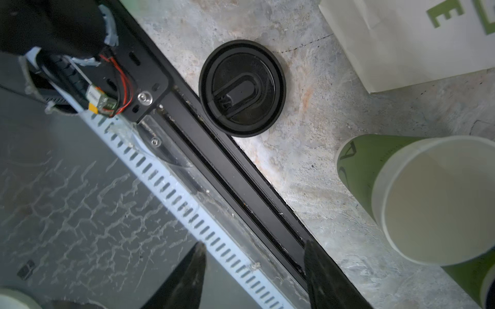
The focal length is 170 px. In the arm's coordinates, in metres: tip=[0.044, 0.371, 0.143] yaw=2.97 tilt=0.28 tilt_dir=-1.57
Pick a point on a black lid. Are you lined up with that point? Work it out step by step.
Black lid: pixel (241, 77)
Going straight down, the gripper lands at: (257, 173)
Error right in the image ~ -0.017 m
Error up in the image ~ 0.104 m
Image right, in the arm's axes = (cos(yaw), sin(yaw)) = (cos(2.97), sin(2.97)) = (-0.985, 0.171)
Image up, in the arm's axes = (-sin(yaw), cos(yaw)) = (-0.171, -0.985)
Move = error right * image right + error up * image up = -0.017 * (-0.985, 0.171) + 0.104 * (-0.171, -0.985) = (-0.001, -0.105) m
Target = tip + move = (0.044, 0.371) + (-0.001, -0.105) = (0.043, 0.266) m
Length of the move = sqrt((-0.001)**2 + (-0.105)**2) = 0.105 m
Lined up (within 0.02 m)? 0.105 >= 0.02, so no
